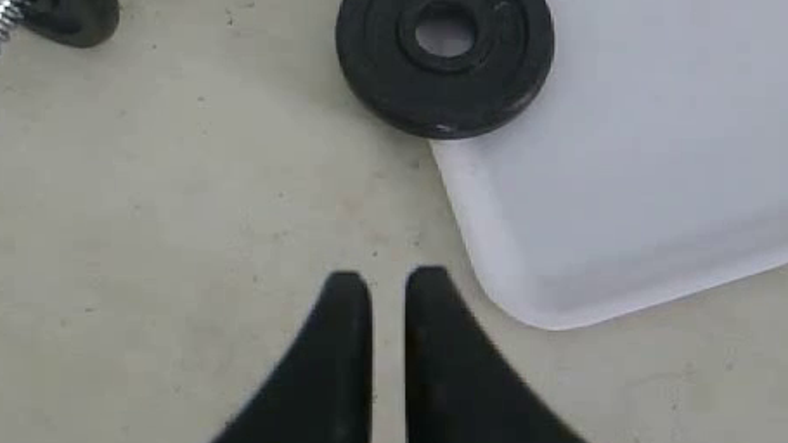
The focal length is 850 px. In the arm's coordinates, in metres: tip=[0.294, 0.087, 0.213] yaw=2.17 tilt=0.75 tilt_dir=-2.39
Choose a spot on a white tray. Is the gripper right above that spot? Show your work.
White tray: at (735, 120)
Going straight down, the gripper lands at: (453, 399)
Offset right in the picture ≈ 0.118 m
Offset up in the picture ≈ 0.109 m
Picture right, in the arm's axes = (cos(yaw), sin(yaw)) = (cos(2.17), sin(2.17)) = (-0.564, 0.826)
Picture up, in the arm's axes = (-sin(yaw), cos(yaw)) = (-0.826, -0.564)
Move = offset right × picture right + offset up × picture up = 0.118 × (-0.564, 0.826) + 0.109 × (-0.826, -0.564) = (-0.157, 0.036) m
Target = tip + move = (0.294, 0.087) + (-0.157, 0.036) = (0.137, 0.123) m
Length of the move = √((-0.157)² + 0.036²) = 0.161 m
Lined up (within 0.02 m)? 0.161 ≥ 0.02, so no
